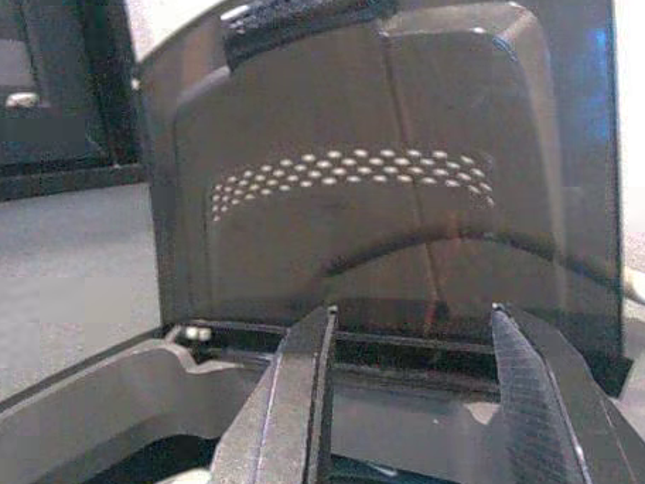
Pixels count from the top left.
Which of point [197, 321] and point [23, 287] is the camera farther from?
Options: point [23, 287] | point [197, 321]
point [23, 287]

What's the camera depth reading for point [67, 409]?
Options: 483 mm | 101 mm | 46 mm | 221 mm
483 mm

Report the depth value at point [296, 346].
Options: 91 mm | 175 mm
91 mm

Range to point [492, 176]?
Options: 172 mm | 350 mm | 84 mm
350 mm

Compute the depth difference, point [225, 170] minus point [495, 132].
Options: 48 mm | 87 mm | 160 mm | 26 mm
160 mm

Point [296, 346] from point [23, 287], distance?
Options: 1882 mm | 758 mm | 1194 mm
758 mm

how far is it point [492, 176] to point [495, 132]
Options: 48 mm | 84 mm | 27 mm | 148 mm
27 mm

